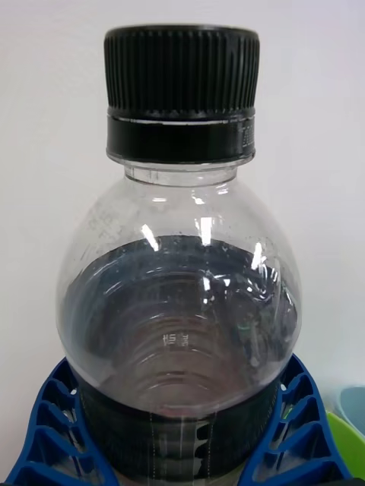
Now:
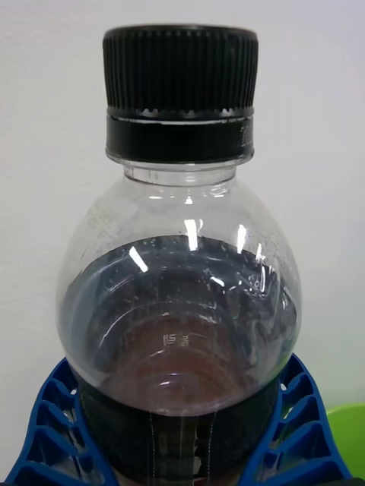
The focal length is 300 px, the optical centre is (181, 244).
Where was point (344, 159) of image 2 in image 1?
[290, 219]
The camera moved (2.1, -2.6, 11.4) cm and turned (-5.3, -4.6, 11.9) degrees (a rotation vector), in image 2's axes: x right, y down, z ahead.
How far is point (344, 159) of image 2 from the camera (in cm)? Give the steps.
In image 1: (290, 219)
Lens distortion: small
With the camera's turn undone = (290, 219) rotated by (5.3, 4.6, -11.9) degrees = (309, 164)
Disparity in x = 309 - 344 = -35 px
Pixels from centre = 309 - 181 = 128 px
Depth = (focal length · move right - pixels from centre · move ahead) / disparity = (300 · 2.1 - 128 · 11.4) / (-35) = (630 - 1459.2) / (-35) = -829.2 / (-35) = 23.7 cm
